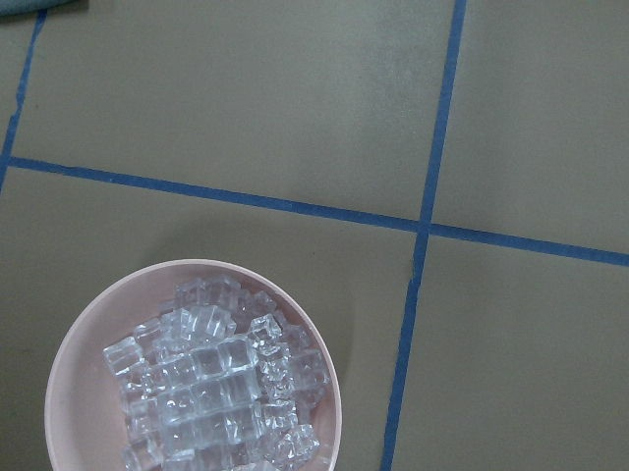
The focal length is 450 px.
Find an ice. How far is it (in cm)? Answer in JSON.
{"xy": [123, 353], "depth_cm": 35.5}
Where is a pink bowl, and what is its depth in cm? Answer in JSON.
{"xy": [85, 436], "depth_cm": 33.4}
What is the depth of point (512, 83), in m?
0.397
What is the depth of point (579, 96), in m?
0.390
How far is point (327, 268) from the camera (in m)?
0.396
